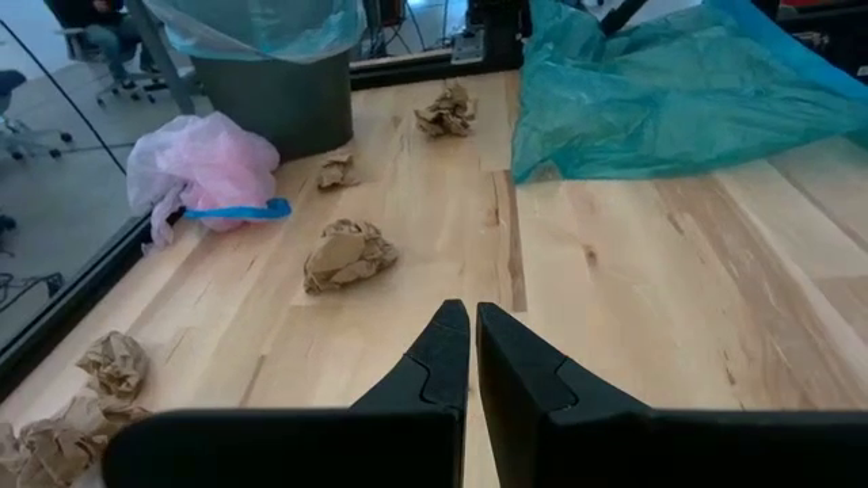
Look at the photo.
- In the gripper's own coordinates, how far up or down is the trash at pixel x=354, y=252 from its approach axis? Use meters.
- down: 0.056 m
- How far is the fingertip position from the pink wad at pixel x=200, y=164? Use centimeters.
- 38.3 cm
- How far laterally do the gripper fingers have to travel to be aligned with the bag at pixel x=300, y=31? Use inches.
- left: 5.9 in
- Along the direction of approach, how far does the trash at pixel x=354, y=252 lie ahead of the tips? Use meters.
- 0.201 m
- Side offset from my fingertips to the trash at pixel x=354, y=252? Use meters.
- left: 0.071 m
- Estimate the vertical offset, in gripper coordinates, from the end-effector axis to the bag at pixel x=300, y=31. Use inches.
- up: 4.3 in
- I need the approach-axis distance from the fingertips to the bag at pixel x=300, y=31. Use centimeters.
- 38.6 cm
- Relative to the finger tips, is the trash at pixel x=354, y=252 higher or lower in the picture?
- higher
